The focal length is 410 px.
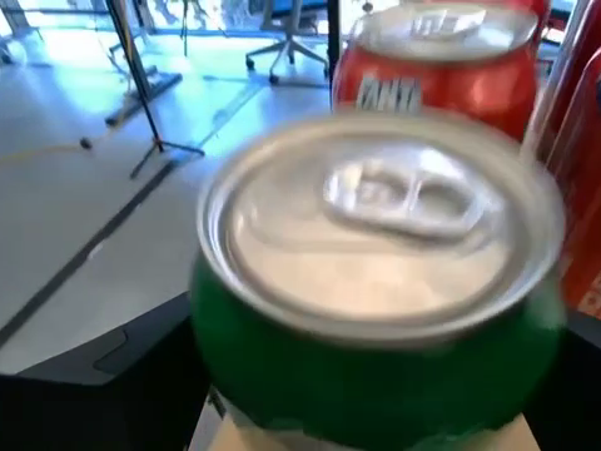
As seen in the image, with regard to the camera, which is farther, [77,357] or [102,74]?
[102,74]

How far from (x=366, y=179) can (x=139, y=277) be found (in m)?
1.606

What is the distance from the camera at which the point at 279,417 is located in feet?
0.212

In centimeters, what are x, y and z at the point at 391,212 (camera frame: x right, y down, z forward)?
(1.5, -0.2, 6.8)

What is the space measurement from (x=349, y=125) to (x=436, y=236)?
3.2 centimetres

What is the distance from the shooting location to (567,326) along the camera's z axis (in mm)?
74

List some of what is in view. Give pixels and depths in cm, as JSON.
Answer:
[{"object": "green can", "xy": [378, 288], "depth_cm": 6.0}]

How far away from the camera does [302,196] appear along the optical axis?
73 mm

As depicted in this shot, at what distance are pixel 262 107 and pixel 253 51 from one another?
23.98 inches

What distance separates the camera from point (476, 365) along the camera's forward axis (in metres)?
0.060

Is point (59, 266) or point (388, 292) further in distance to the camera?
point (59, 266)

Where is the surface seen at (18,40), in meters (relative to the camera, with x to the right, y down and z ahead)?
(-2.555, -1.673, 3.693)

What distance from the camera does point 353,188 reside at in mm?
73

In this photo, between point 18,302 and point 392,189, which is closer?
point 392,189

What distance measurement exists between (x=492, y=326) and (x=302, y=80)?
113.13 inches

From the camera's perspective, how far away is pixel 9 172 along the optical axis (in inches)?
85.25

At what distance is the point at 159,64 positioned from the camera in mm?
3157

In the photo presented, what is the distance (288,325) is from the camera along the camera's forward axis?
0.059 m
